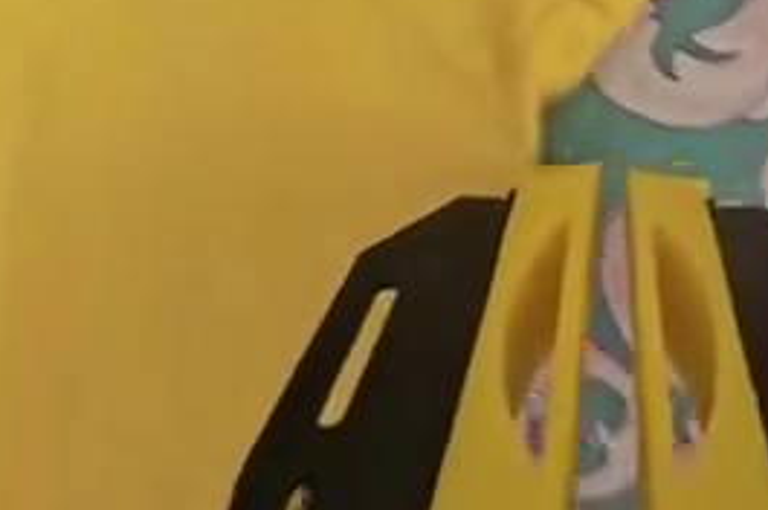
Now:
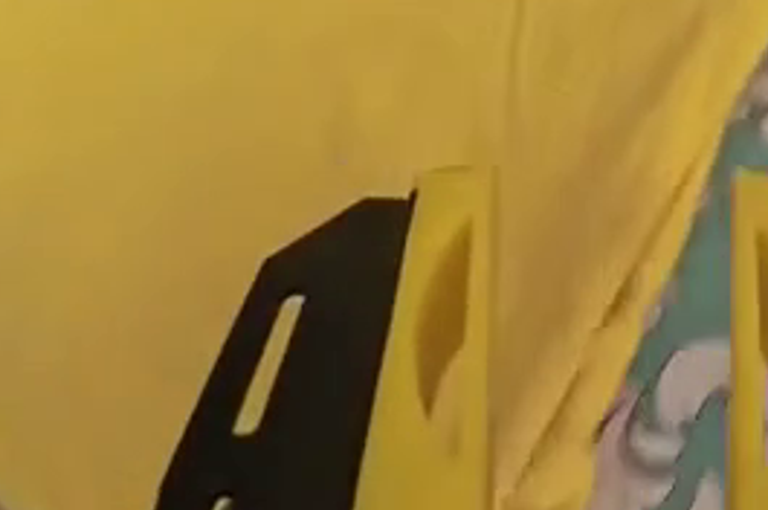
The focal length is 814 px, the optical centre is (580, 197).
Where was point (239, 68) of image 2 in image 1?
out of view
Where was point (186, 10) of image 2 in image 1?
out of view
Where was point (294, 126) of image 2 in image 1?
out of view
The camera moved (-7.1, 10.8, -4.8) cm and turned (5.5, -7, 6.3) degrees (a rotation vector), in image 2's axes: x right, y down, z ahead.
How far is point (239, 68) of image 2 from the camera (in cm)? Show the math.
In image 1: out of view, so can't triangulate
Depth ≈ 34.8 cm
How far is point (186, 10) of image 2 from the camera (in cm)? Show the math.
In image 1: out of view, so can't triangulate
Depth ≈ 37.2 cm
